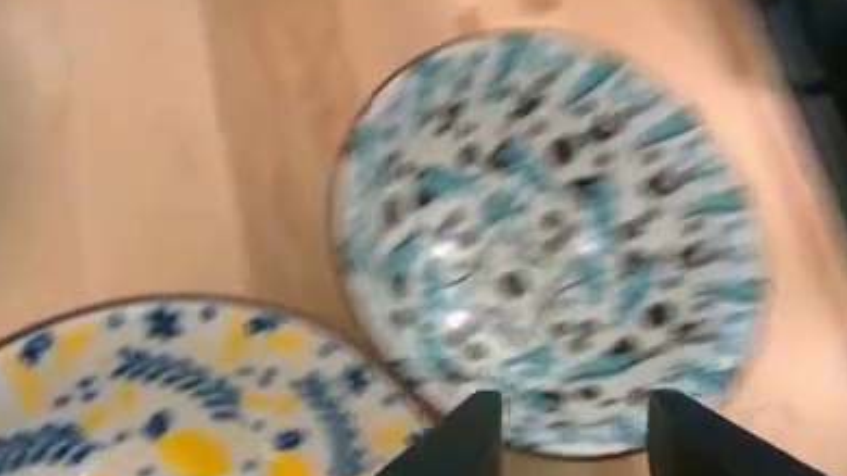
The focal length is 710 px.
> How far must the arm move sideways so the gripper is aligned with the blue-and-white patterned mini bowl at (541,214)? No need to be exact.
left 2 millimetres
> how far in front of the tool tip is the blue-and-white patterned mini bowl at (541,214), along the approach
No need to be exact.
about 132 millimetres
